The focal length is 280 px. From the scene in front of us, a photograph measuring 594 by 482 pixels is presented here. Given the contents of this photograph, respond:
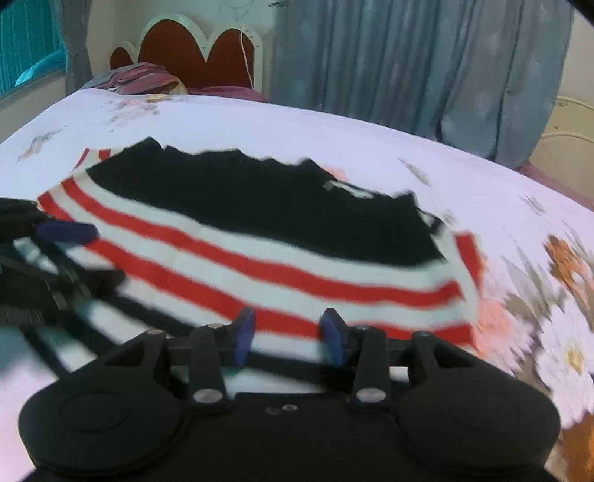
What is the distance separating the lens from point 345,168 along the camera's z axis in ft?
1.04

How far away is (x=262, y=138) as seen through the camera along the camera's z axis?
35.5cm

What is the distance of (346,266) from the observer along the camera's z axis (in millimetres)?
191

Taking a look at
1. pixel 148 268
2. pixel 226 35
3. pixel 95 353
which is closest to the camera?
pixel 95 353

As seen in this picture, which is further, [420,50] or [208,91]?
[208,91]

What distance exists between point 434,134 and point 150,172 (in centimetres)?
141.3

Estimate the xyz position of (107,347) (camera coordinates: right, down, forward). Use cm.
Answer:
(-11.2, 5.8, 12.7)

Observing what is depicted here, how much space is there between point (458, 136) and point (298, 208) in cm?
134.3

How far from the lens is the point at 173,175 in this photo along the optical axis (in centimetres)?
26.1

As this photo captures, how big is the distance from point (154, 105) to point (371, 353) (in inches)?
23.70

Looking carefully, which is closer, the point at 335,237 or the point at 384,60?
the point at 335,237

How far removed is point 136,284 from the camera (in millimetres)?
161

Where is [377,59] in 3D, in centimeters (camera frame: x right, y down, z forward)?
(42.4, -99.0, 110.1)

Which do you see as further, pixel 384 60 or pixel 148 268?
pixel 384 60

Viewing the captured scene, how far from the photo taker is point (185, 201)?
9.03 inches

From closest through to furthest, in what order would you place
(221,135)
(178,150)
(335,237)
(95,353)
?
(95,353), (335,237), (178,150), (221,135)

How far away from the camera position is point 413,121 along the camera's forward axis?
4.103 feet

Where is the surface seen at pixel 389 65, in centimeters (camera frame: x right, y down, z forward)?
(48.6, -95.3, 110.1)

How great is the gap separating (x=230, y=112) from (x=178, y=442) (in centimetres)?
48.9

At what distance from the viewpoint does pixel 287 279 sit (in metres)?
0.18

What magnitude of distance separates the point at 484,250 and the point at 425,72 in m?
1.31

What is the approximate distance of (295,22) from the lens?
1084 millimetres

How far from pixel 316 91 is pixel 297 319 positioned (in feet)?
4.92
